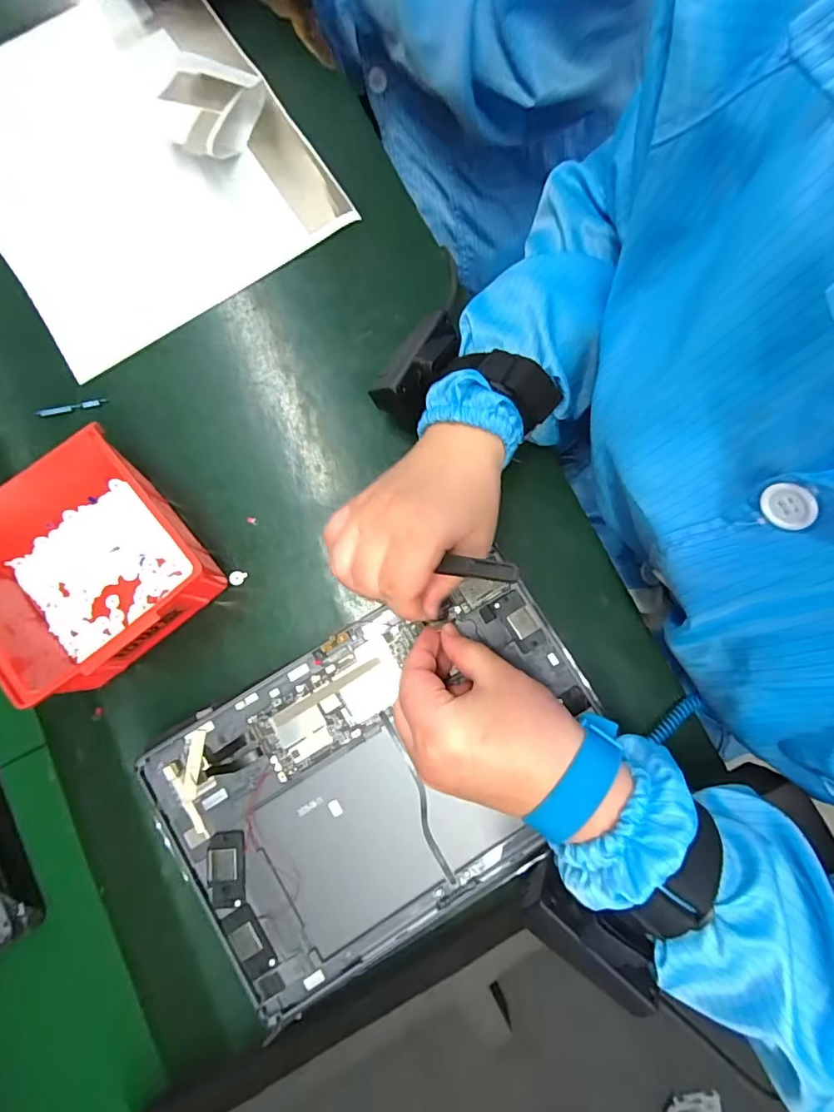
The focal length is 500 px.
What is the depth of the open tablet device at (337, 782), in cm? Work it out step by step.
Opposite edges: (203, 896), (570, 654)
Physical span ≈ 26.5 cm
Span in pixels = sqrt((570 - 203)^2 + (896 - 654)^2) = 440 px
Depth = focal length * physical span / span in pixels = 500 * 26.5 / 440 = 30.1 cm
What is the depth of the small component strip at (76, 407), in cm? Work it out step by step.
Opposite edges: (37, 415), (107, 401)
Physical span ≈ 5.2 cm
Span in pixels = sqrt((107 - 37)^2 + (415 - 401)^2) = 71 px
Depth = focal length * physical span / span in pixels = 500 * 5.2 / 71 = 36.6 cm
